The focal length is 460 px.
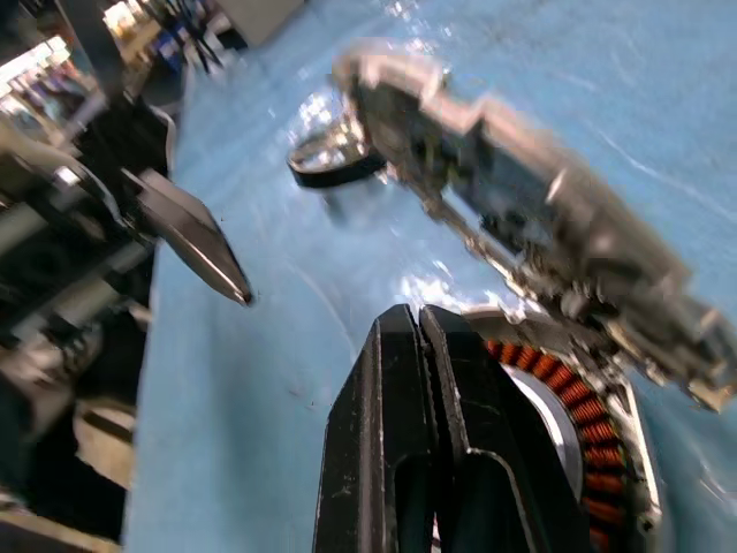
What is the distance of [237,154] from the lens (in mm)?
489

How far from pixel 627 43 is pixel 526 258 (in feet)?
0.637

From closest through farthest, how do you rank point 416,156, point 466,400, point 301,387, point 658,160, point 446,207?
point 466,400, point 416,156, point 446,207, point 658,160, point 301,387

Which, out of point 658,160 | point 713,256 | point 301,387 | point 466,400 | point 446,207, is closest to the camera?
point 466,400

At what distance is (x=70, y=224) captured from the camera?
0.155 m

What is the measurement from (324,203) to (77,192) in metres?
0.177

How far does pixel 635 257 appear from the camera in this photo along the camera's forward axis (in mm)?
61

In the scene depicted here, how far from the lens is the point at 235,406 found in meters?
0.235

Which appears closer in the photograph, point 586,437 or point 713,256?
point 586,437

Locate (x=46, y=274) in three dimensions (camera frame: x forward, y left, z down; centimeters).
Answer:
(15.8, 11.1, -0.2)

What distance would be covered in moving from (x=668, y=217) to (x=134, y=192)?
188mm

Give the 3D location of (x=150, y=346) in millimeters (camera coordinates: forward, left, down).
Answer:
(335, 156, 49)

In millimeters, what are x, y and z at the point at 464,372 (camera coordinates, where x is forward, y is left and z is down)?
(68, -15, 14)

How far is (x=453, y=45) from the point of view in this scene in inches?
13.71

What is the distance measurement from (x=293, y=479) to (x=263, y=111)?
45.2 cm

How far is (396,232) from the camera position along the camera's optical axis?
247 millimetres

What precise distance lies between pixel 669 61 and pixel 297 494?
252 mm

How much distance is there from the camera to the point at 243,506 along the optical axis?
0.193 meters

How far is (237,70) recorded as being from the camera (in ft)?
2.504

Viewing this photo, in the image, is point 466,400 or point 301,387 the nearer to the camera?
point 466,400

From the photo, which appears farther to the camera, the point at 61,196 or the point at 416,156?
the point at 61,196

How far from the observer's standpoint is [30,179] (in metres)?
0.144

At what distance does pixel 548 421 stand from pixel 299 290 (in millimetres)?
170
